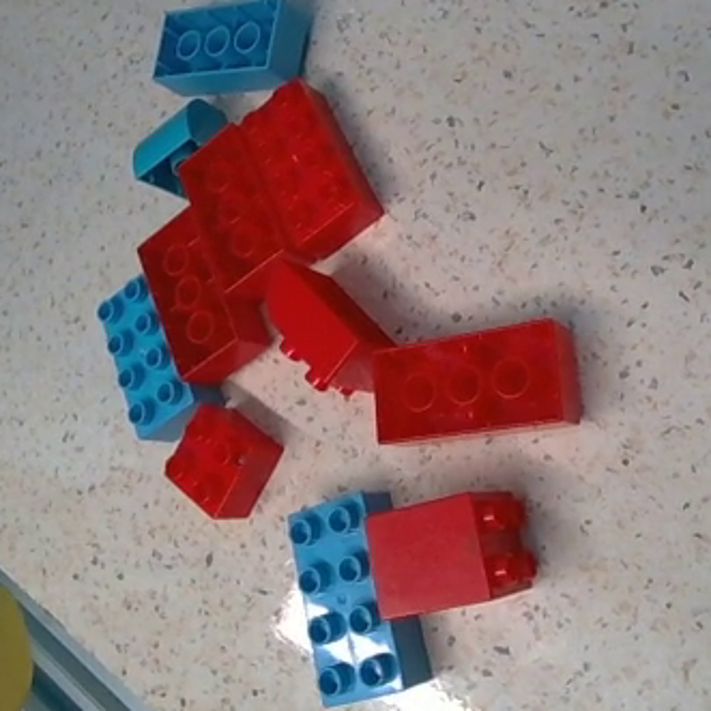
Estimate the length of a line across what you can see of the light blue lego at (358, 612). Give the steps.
Actual size ≈ 6.3 cm
Opposite edges: (332, 501), (379, 697)
Size in the image = √((379 - 332)² + (697 - 501)²) = 202 px
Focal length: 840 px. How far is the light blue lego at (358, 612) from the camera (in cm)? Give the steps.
Depth = focal length · actual size / size in the image = 840 · 6.3 / 202 = 26.2 cm
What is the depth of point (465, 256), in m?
0.299
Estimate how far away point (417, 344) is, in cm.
27.3
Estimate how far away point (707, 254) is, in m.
0.260
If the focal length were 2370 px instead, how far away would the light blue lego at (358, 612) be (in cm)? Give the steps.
Depth = focal length · actual size / size in the image = 2370 · 6.3 / 202 = 73.9 cm
